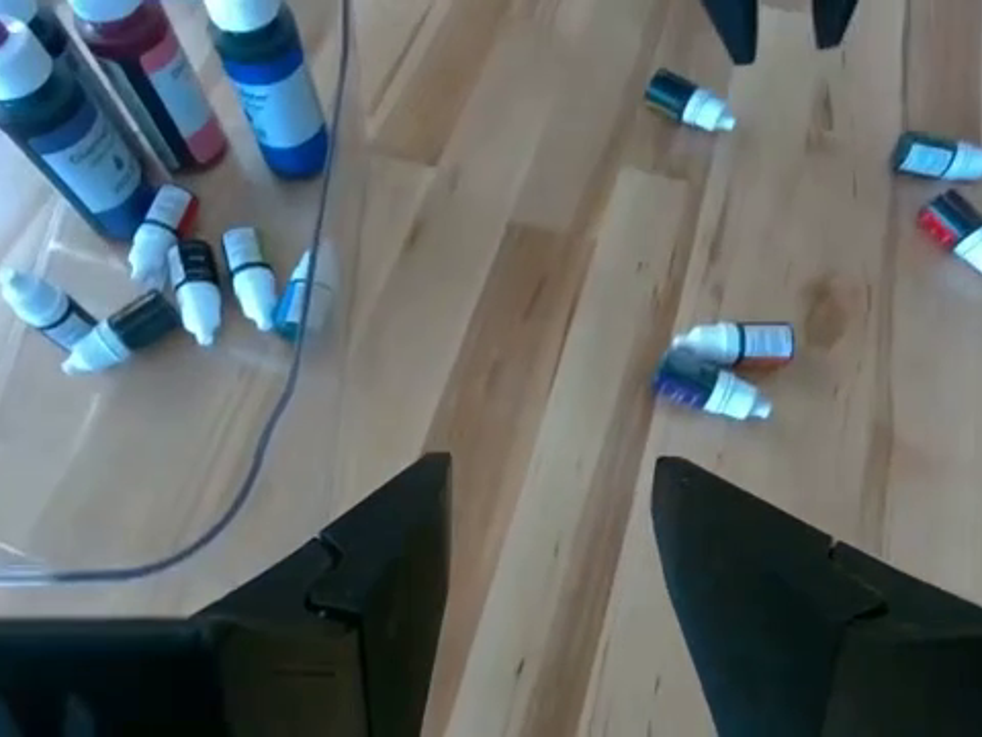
Query: Need the left-right offset of the small bottle located at 952,222 wrt the fingertips.
(A) 20.1 centimeters to the left
(B) 20.1 centimeters to the right
Result: B
Query: which way in the cam pic up or down so the jaws face the small bottle located at 952,222
(A) up
(B) down
Result: A
Query: In gripper-forward terms, how far away is the small bottle located at 952,222 from the tips?
(A) 14.0 centimeters
(B) 22.1 centimeters
Result: B
